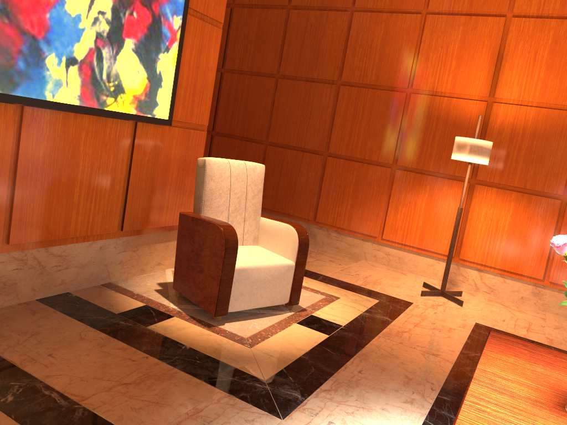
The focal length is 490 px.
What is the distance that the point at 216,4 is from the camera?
370cm

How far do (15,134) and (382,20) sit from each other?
3907mm

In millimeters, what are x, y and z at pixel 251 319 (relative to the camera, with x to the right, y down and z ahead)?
(-206, 816, 3173)

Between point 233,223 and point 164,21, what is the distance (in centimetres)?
142

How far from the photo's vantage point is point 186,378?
2312 mm

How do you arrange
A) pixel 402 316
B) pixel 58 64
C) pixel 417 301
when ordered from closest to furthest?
pixel 58 64 < pixel 402 316 < pixel 417 301

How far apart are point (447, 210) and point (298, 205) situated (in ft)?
5.48

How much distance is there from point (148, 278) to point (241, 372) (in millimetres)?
1425

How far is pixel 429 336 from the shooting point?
3.42 metres

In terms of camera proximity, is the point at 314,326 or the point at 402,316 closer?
the point at 314,326

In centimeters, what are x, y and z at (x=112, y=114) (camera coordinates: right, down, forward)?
(-104, -47, 298)

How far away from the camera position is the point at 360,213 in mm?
5367

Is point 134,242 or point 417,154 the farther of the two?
point 417,154

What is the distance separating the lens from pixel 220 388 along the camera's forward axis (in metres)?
2.27

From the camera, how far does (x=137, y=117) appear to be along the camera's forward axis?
3158mm

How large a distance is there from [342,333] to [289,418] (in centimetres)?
112

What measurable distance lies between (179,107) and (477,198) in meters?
3.00

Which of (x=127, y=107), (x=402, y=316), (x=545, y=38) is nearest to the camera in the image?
(x=127, y=107)

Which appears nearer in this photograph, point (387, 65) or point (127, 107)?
point (127, 107)

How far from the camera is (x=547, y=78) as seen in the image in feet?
14.7

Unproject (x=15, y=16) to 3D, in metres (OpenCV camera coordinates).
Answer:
(-1.29, -0.85, 2.36)

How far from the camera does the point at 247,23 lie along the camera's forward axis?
19.7 feet

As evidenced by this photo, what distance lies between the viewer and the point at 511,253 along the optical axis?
15.3 feet
